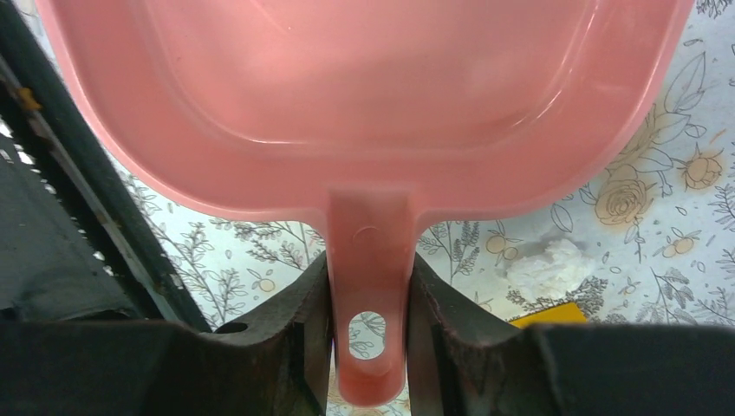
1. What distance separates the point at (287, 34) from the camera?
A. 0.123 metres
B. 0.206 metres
A.
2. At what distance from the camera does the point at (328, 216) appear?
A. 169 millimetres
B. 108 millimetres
B.
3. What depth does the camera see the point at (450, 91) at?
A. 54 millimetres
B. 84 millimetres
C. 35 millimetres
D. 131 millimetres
D.
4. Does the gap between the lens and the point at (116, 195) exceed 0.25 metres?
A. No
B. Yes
A.
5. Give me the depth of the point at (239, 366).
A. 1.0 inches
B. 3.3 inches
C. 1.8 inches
C.
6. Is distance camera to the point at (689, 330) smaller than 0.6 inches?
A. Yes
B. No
B.
